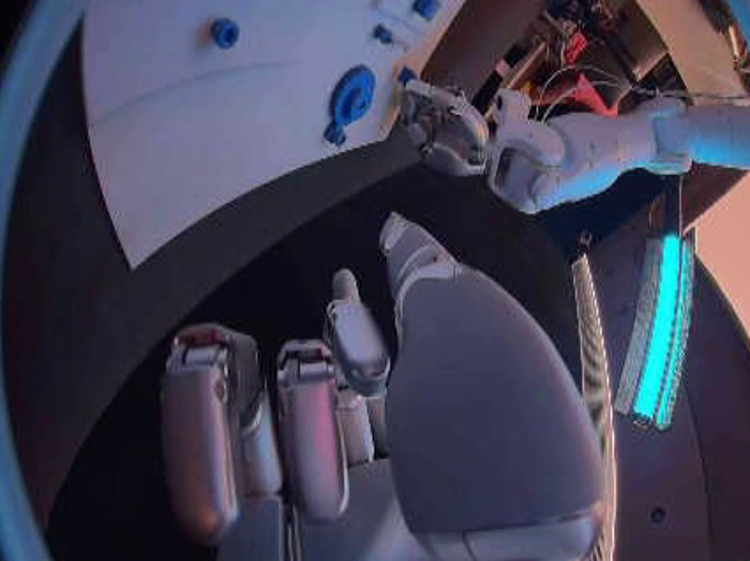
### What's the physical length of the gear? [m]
About 0.080 m.

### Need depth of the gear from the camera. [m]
About 0.209 m.

